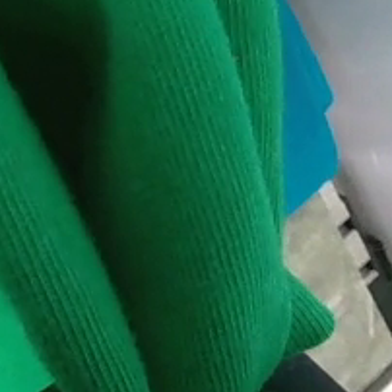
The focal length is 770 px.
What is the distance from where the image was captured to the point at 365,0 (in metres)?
0.281

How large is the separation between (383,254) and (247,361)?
0.351m

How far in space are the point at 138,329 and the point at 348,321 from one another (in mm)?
298

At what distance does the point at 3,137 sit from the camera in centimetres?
7.6

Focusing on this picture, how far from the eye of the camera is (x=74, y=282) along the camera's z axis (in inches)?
3.02

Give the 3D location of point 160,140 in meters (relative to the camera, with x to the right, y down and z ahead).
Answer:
(-0.004, -0.006, 0.079)

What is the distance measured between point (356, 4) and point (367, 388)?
8.10 inches

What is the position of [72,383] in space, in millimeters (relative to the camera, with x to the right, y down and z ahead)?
(-12, 19, 77)

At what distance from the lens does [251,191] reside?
8.1cm

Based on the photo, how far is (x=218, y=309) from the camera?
81 millimetres

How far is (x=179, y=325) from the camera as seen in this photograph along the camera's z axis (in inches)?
3.22

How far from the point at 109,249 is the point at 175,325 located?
0.036ft

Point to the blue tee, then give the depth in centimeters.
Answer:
(302, 89), 29.0 centimeters

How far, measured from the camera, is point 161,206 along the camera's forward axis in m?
0.080

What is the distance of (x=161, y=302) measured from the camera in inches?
3.23
